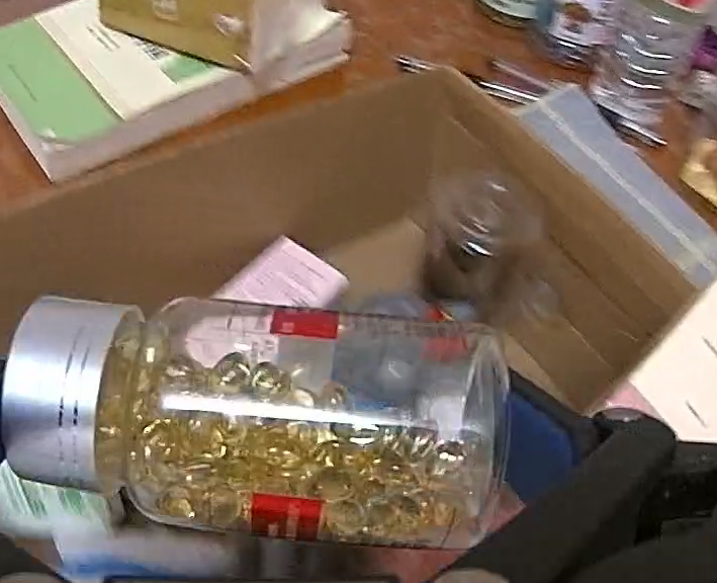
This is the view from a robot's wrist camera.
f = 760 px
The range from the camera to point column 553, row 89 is fifty-two centimetres.
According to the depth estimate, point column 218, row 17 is forty-four centimetres from the camera.
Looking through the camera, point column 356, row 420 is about thirteen centimetres away.
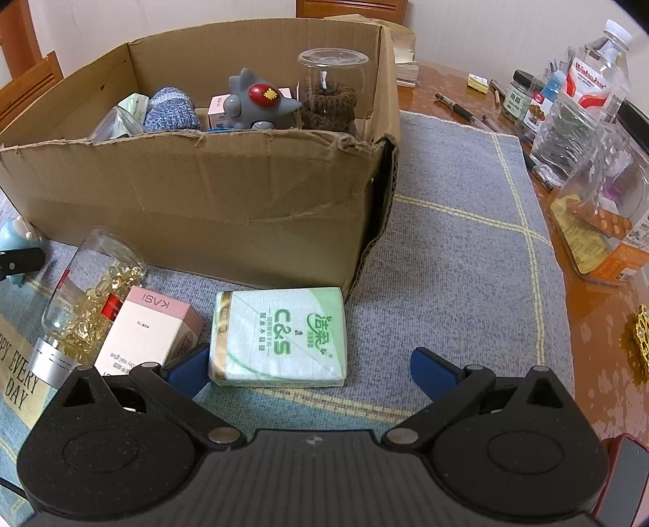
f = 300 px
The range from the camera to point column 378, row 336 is sixteen centimetres.
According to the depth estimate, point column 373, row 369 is fifteen centimetres from the camera.
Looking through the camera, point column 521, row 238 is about twenty centimetres away.
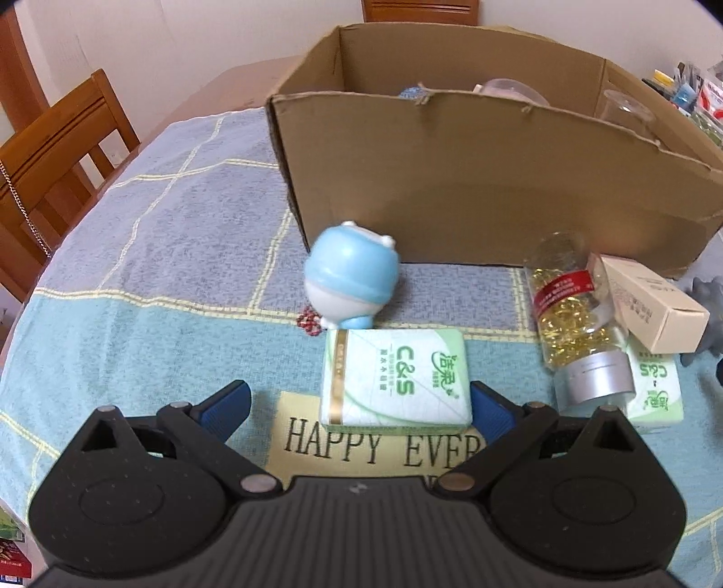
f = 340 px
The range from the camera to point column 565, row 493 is five centimetres.
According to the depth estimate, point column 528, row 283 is seventeen centimetres from the camera.
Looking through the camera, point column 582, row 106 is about twenty-six centimetres away.
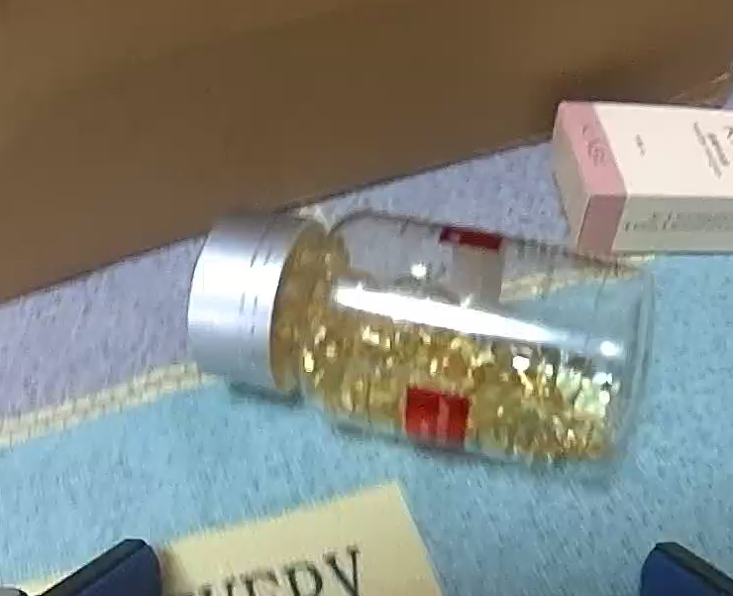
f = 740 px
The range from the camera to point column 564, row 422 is fourteen centimetres.
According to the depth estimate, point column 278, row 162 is nineteen centimetres from the camera.
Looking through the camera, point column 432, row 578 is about fourteen centimetres away.
